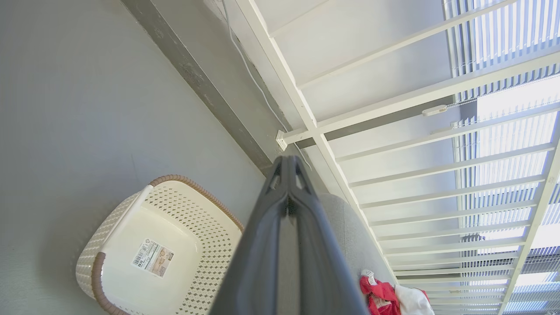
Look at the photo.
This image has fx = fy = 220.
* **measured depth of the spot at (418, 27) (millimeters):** 748
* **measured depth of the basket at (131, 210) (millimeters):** 285
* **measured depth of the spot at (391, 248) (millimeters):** 1477
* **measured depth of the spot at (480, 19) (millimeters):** 610
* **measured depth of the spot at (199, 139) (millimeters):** 629
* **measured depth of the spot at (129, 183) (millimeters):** 438
